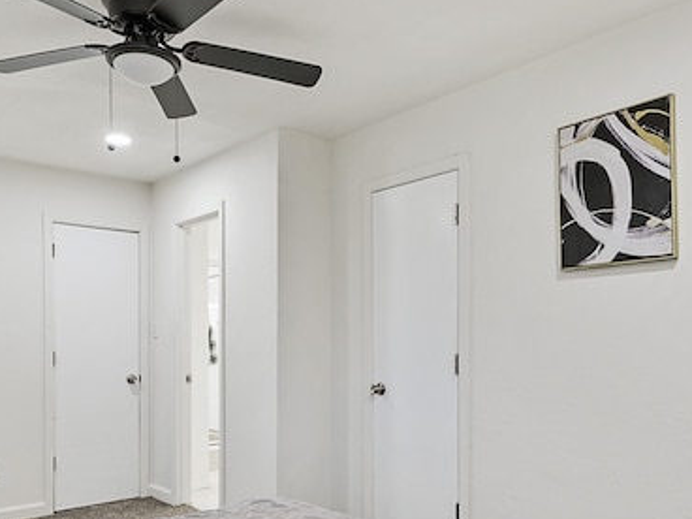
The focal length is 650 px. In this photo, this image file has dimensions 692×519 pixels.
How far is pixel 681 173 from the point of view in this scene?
8.04 ft

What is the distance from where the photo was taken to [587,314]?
2678 millimetres

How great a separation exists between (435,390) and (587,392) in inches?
34.5

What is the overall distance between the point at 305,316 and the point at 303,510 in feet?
5.64

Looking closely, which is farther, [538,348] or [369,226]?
[369,226]

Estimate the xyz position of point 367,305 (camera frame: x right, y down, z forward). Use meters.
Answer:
(0.13, 0.27, 3.75)

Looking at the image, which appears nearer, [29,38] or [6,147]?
[29,38]

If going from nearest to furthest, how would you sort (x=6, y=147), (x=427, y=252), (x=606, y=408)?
1. (x=606, y=408)
2. (x=427, y=252)
3. (x=6, y=147)

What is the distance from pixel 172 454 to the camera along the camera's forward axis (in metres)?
4.67

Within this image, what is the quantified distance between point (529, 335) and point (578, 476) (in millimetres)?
639

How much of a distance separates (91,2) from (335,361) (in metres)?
2.26

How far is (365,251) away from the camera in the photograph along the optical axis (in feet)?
12.5

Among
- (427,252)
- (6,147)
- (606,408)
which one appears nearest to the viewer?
(606,408)

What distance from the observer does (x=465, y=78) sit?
10.6 ft

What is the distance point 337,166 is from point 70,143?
167 cm

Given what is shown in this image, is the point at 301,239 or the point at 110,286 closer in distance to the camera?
the point at 301,239

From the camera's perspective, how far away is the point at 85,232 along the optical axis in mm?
4848

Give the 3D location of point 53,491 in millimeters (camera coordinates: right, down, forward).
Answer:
(-2040, 1623, 4410)

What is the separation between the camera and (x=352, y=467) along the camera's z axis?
12.3 feet

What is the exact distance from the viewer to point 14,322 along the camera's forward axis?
4410mm

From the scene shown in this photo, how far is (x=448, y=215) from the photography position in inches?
132

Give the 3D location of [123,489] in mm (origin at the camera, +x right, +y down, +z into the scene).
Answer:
(-1682, 1742, 4770)

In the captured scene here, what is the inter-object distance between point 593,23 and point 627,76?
9.7 inches
